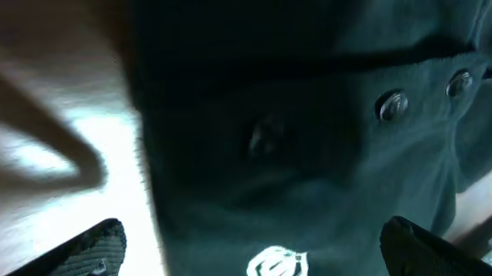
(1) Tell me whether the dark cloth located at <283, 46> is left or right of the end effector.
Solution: Right.
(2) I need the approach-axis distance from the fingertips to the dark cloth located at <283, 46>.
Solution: 4.6 centimeters.
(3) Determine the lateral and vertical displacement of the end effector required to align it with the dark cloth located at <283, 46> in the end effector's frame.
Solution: Right by 1.2 centimeters / up by 5.0 centimeters.
